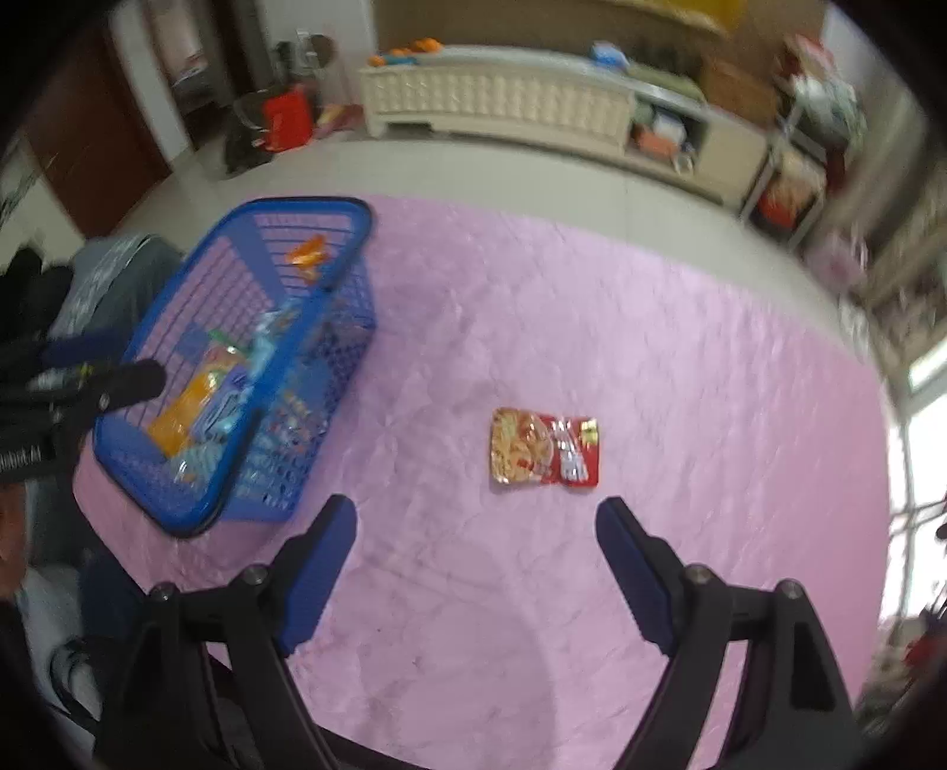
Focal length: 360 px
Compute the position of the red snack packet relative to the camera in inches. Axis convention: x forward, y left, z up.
[10.6, -2.0, -1.3]

